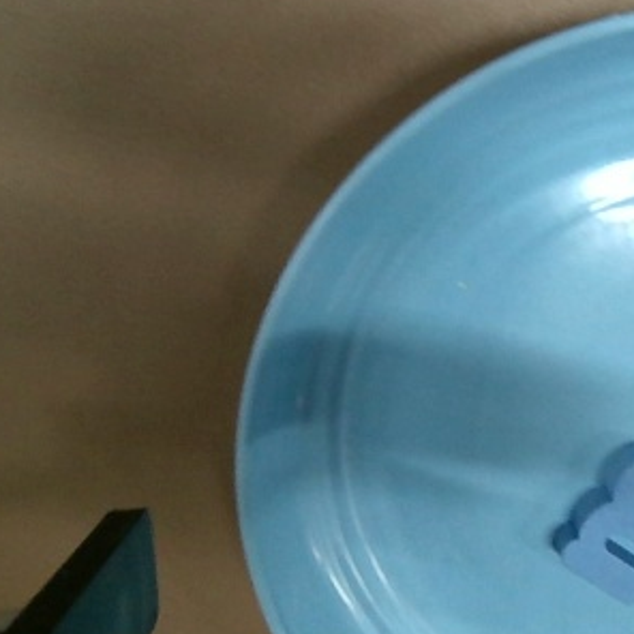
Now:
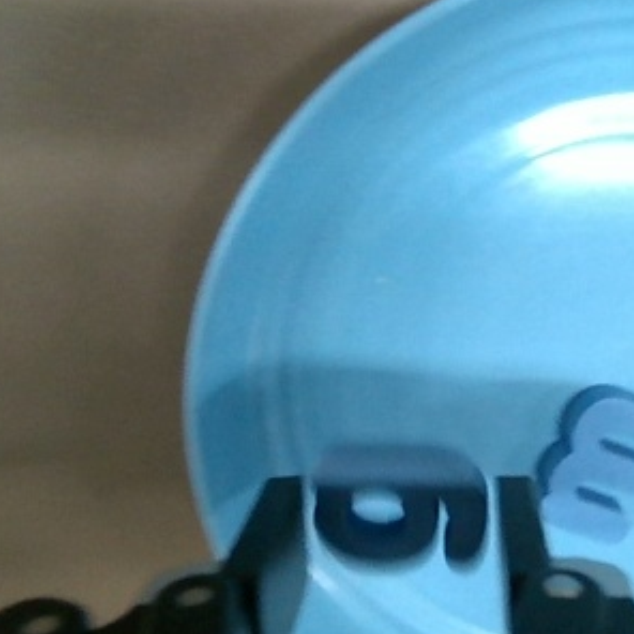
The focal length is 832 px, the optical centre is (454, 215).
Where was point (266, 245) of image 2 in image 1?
[365, 224]
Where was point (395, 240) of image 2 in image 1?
[486, 250]
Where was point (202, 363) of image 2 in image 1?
[273, 328]
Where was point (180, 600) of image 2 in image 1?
on the gripper
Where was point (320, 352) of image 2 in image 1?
[385, 344]
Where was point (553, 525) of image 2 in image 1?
[573, 572]
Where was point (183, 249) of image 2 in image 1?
[271, 211]
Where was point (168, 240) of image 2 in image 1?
[258, 199]
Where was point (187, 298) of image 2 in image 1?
[262, 261]
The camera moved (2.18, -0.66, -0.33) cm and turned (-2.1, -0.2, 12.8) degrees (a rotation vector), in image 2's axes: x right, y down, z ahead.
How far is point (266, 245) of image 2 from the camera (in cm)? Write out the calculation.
Match in image 1: (365, 224)
Lens distortion: small
Without the rotation = (365, 224) rotated by (2.1, 0.2, -12.8) degrees = (369, 213)
Disparity in x = 369 − 266 = 103 px
Pixels from centre = 369 − 454 = -85 px
Depth = (focal length × move right − pixels from centre × move ahead) / disparity = (832 × 2.18 − (-85) × (-0.33)) / 103 = (1813.76 − 28.05) / 103 = 1785.71 / 103 = 17.3 cm
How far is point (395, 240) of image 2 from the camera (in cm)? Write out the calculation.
Match in image 1: (486, 250)
Lens distortion: small
Without the rotation = (486, 250) rotated by (2.1, 0.2, -12.8) degrees = (492, 211)
Disparity in x = 492 − 395 = 97 px
Pixels from centre = 492 − 454 = 38 px
Depth = (focal length × move right − pixels from centre × move ahead) / disparity = (832 × 2.18 − 38 × (-0.33)) / 97 = (1813.76 − (-12.54)) / 97 = 1826.3 / 97 = 18.8 cm
